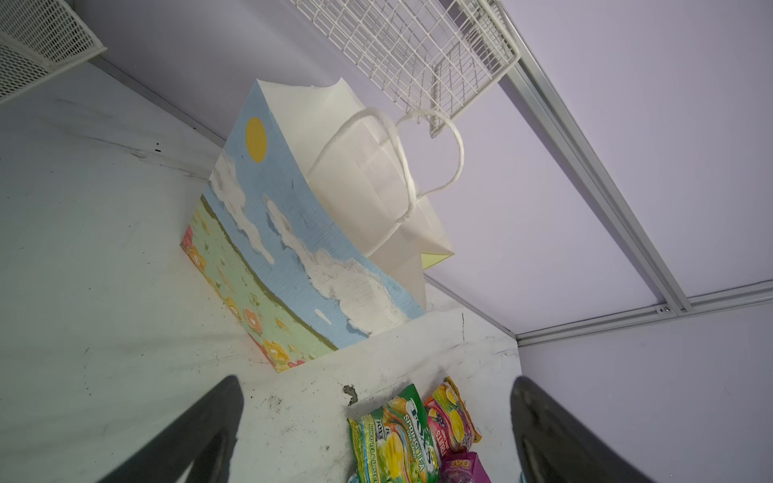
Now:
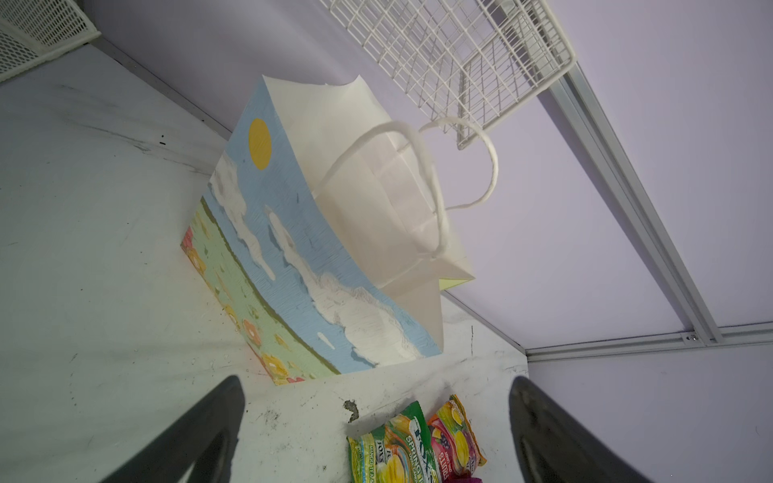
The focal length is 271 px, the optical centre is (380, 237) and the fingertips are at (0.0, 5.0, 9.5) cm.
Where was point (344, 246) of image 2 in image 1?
[335, 222]
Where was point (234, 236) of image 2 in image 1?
[234, 227]
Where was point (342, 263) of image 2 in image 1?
[334, 237]
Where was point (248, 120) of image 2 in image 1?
[245, 119]
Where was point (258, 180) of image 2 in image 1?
[256, 172]
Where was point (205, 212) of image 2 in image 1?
[204, 209]
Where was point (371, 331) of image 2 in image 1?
[363, 300]
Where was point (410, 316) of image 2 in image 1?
[396, 282]
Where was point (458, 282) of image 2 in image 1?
[440, 258]
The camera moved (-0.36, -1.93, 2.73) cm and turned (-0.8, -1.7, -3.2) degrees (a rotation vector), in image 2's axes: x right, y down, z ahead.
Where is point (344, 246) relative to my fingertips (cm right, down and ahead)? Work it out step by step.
Same point in image 1: (335, 222)
Lens distortion: small
Corrected for the turn = (335, 222) rotated by (0.8, 1.7, 3.2) degrees = (344, 216)
Shift in y = 216 - 246 = -30 px
Pixels from centre = 216 - 237 = -21 px
Depth = (focal length × move down - pixels from centre × move ahead) / shift = (271 × (-1.93) - (-21) × 2.73) / (-30) = (-523.03 - (-57.33)) / (-30) = -465.7 / (-30) = 15.5 cm
Right of the camera = (x - centre x) × depth / focal length = (344 - 380) × 15.5 / 271 = -2.1 cm
Down from the camera = (y - centre y) × depth / focal length = (246 - 237) × 15.5 / 271 = 0.5 cm
From the fingertips = (right, down, depth) - fingertips = (-2.1, 0.5, 15.5) - (0.0, 5.0, 9.5) = (-2.1, -4.5, 6.0) cm
Between the fingers? no
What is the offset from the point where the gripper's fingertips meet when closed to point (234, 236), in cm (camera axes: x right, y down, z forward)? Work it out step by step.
Same point in image 1: (234, 227)
Lens distortion: small
Corrected for the turn = (234, 227) rotated by (0.8, 1.7, 3.2) degrees = (245, 216)
Shift in y = 216 - 236 = -20 px
Pixels from centre = 216 - 237 = -21 px
Depth = (focal length × move down - pixels from centre × move ahead) / shift = (271 × (-1.93) - (-21) × 2.73) / (-20) = (-523.03 - (-57.33)) / (-20) = -465.7 / (-20) = 23.3 cm
Right of the camera = (x - centre x) × depth / focal length = (234 - 380) × 23.3 / 271 = -12.6 cm
Down from the camera = (y - centre y) × depth / focal length = (236 - 237) × 23.3 / 271 = -0.1 cm
From the fingertips = (right, down, depth) - fingertips = (-12.6, -0.1, 23.3) - (0.0, 5.0, 9.5) = (-12.6, -5.1, 13.8) cm
Between the fingers? no
